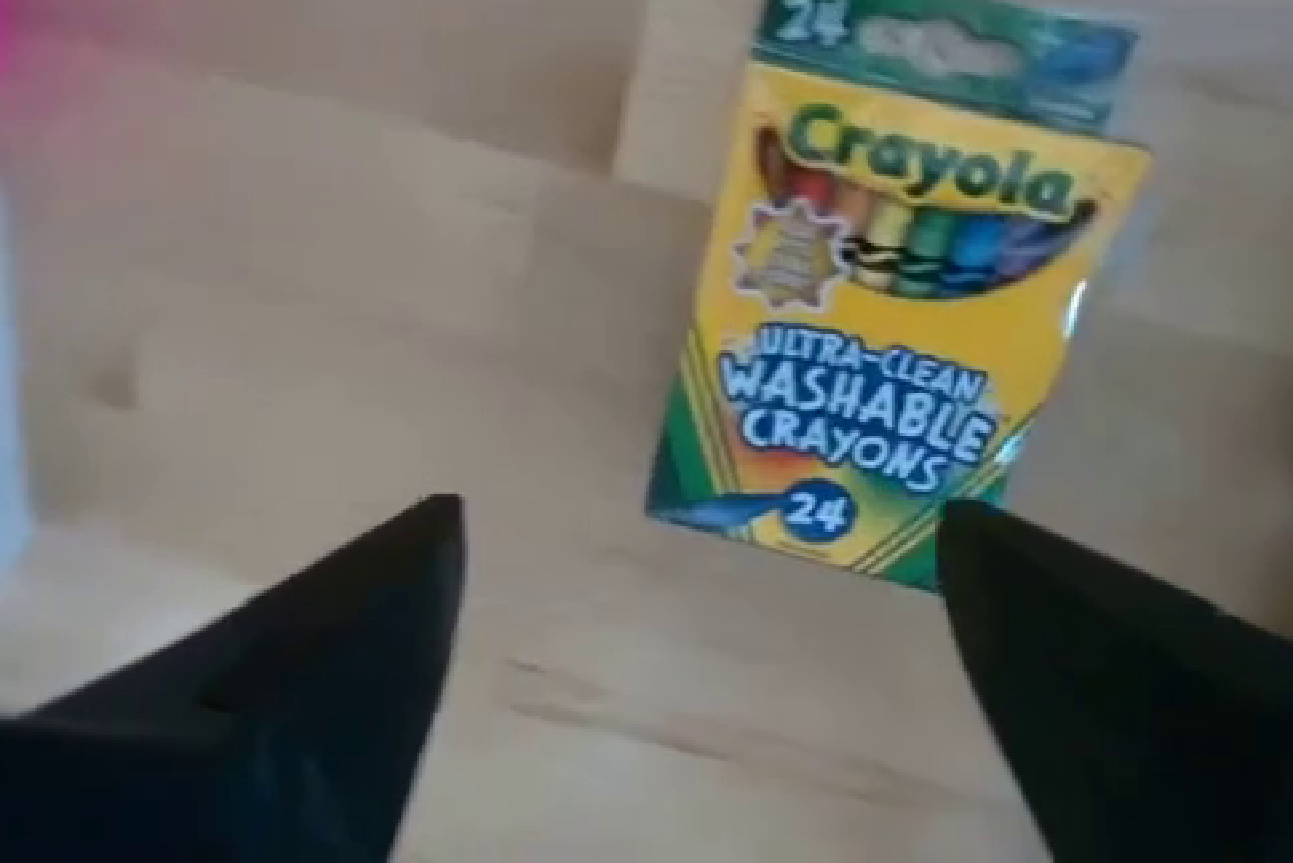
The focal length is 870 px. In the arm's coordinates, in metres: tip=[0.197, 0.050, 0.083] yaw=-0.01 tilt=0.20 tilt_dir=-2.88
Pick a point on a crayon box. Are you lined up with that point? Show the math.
Crayon box: pixel (904, 303)
Going straight down, the gripper lands at: (755, 343)
Offset right in the image ≈ 0.027 m
Offset up in the image ≈ 0.009 m
Image right, in the arm's axes = (cos(yaw), sin(yaw)) = (cos(-0.01), sin(-0.01)) = (1.000, -0.010)
Image up, in the arm's axes = (-sin(yaw), cos(yaw)) = (0.010, 1.000)
Move = offset right × image right + offset up × image up = 0.027 × (1.000, -0.010) + 0.009 × (0.010, 1.000) = (0.027, 0.009) m
Target = tip + move = (0.197, 0.050) + (0.027, 0.009) = (0.224, 0.059) m
Length of the move = √(0.027² + 0.009²) = 0.028 m
Lined up (within 0.02 m)? 0.028 ≥ 0.02, so no
